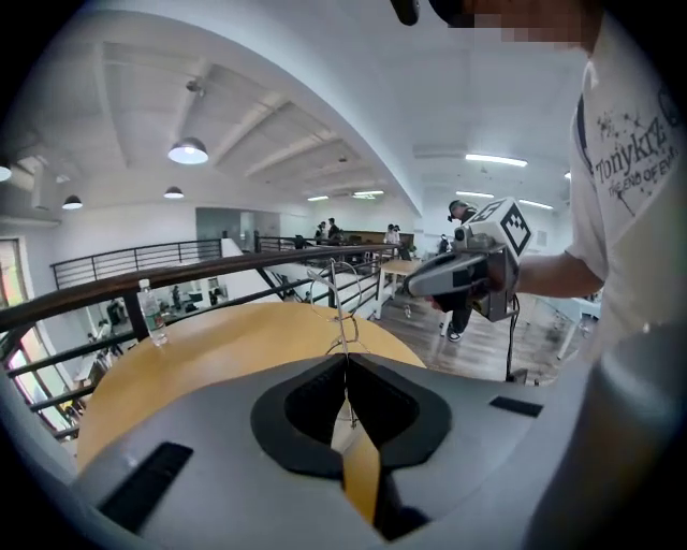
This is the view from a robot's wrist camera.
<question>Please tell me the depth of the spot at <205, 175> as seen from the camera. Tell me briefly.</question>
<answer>4.02 m, roughly.</answer>
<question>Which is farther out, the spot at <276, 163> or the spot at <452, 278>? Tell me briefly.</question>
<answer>The spot at <276, 163>, by depth.</answer>
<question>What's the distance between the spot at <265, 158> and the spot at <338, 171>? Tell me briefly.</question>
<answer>Around 2.50 m, point to point.</answer>
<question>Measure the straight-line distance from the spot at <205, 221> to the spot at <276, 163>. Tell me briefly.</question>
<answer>Best guess: 3.32 m.</answer>
